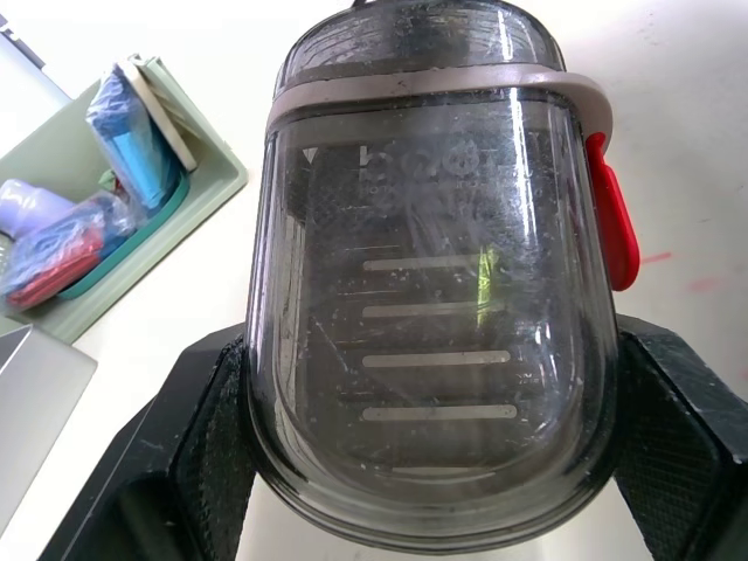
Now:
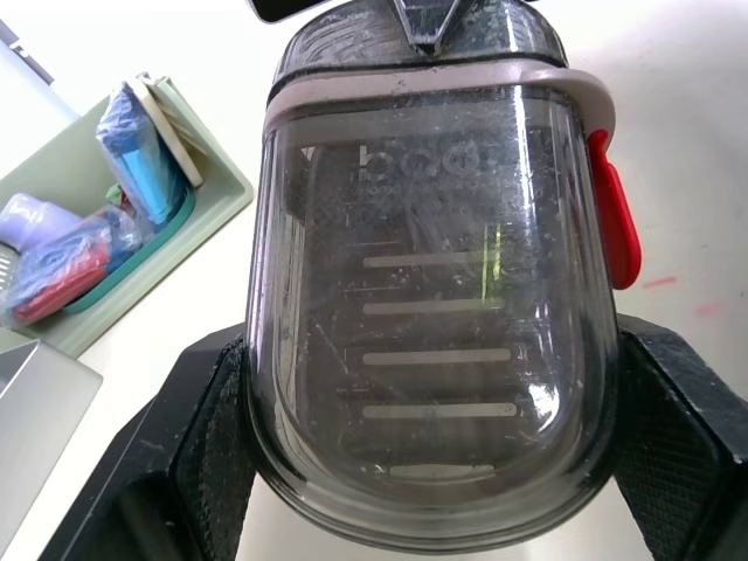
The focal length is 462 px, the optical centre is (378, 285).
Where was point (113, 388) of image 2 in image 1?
[108, 373]
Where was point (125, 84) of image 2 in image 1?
[116, 66]
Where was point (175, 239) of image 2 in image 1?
[169, 223]
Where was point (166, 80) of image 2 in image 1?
[156, 60]
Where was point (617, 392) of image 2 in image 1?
on the gripper
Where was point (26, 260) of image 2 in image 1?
[20, 246]
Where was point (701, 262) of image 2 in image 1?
[698, 237]
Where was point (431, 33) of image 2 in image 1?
moved
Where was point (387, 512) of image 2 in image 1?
moved
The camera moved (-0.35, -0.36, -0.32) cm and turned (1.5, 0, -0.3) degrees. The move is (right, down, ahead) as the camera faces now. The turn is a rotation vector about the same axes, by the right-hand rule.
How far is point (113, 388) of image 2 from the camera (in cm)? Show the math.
Match in image 1: (108, 373)
Lens distortion: small
Without the rotation = (108, 373) rotated by (-1.5, 0, 0.3) degrees = (106, 384)
Disparity in x = 106 − 113 = -7 px, too small to triangulate
Depth ≈ 33.6 cm
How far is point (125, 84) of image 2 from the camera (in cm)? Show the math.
Match in image 1: (116, 66)
Lens distortion: small
Without the rotation = (116, 66) rotated by (-1.5, 0, 0.3) degrees = (120, 79)
Disparity in x = 120 − 125 = -5 px, too small to triangulate
Depth ≈ 38.5 cm
